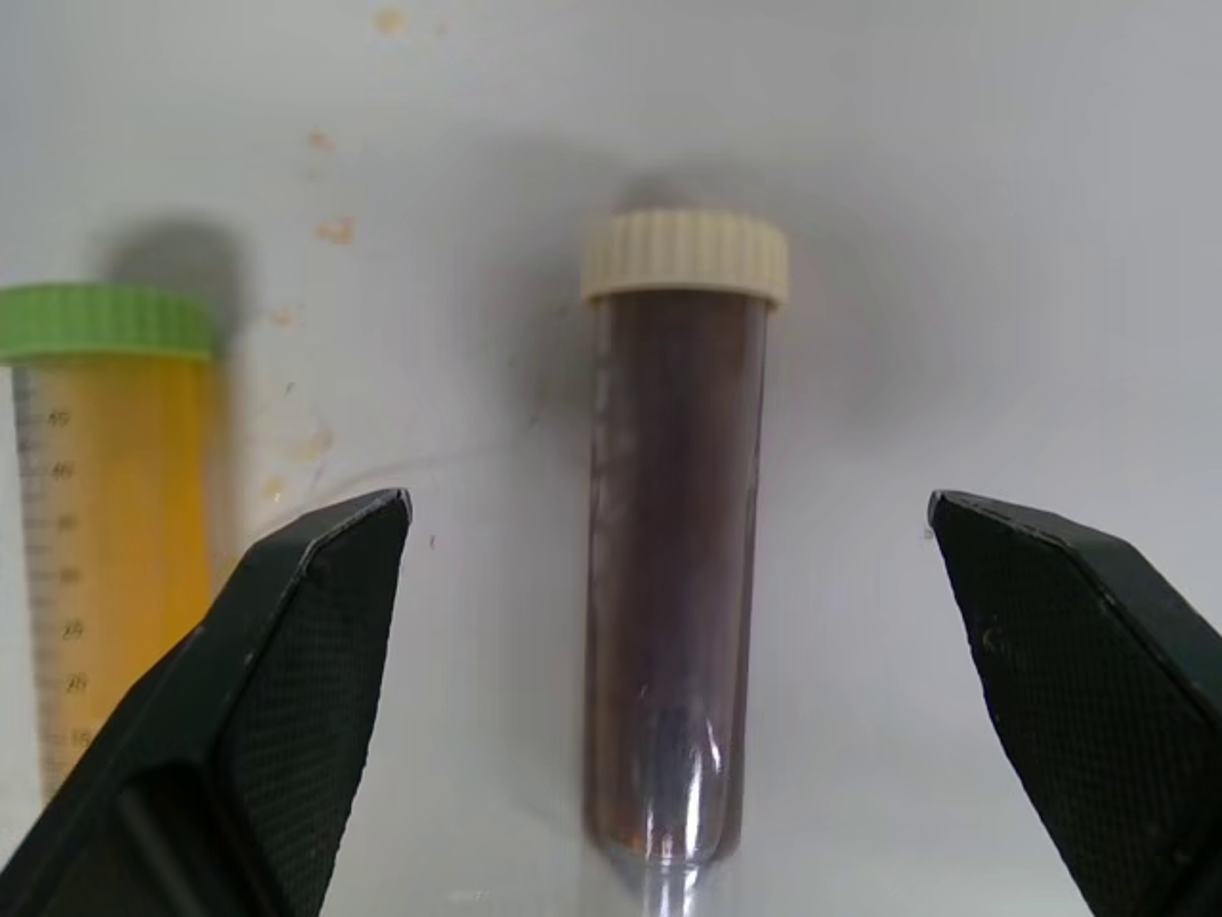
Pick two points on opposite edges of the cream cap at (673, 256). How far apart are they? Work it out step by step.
Actual size ≈ 3.4 cm
Opposite edges: (584, 254), (788, 260)
Size in pixels = √((788 − 584)² + (260 − 254)²) = 204 px
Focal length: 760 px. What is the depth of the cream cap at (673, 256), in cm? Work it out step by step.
Depth = focal length × actual size / size in pixels = 760 × 3.4 / 204 = 12.7 cm
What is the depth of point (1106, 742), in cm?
6.7
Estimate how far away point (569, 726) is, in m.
0.142
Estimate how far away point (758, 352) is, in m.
0.125
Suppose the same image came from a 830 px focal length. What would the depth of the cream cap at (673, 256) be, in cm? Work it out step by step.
Depth = focal length × actual size / size in pixels = 830 × 3.4 / 204 = 13.8 cm
